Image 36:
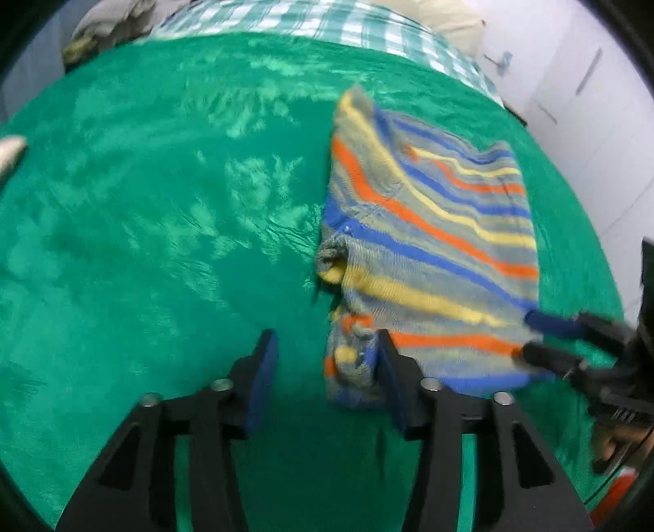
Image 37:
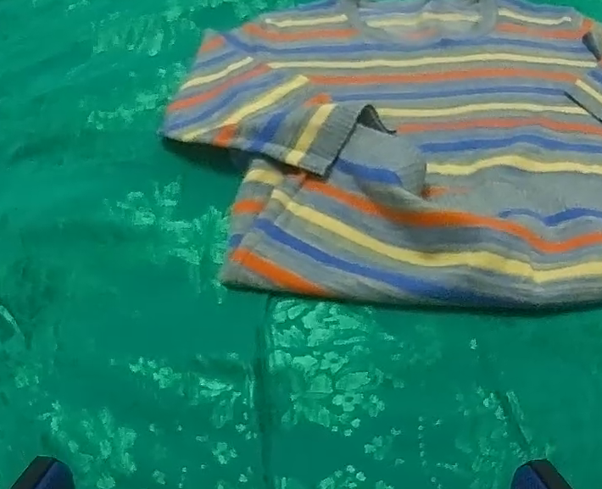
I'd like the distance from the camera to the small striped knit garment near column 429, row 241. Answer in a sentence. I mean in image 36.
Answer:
Seen from the camera, the small striped knit garment near column 429, row 241 lies at a depth of 5.9 inches.
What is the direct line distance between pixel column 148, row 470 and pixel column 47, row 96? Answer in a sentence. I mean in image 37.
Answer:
The direct distance between pixel column 148, row 470 and pixel column 47, row 96 works out to 17.4 inches.
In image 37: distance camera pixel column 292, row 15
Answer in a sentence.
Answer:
The distance from the camera to pixel column 292, row 15 is 22.0 inches.
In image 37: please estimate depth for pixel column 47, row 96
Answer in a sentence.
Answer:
The camera depth at pixel column 47, row 96 is 20.7 inches.
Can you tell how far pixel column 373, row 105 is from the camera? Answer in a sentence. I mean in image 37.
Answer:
Pixel column 373, row 105 sits 17.3 inches from the camera.
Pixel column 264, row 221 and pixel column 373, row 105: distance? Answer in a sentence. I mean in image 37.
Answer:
The 3D distance between pixel column 264, row 221 and pixel column 373, row 105 comes to 6.1 inches.
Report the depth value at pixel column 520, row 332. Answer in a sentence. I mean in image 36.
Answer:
The camera's distance to pixel column 520, row 332 comes out to 5.5 inches.
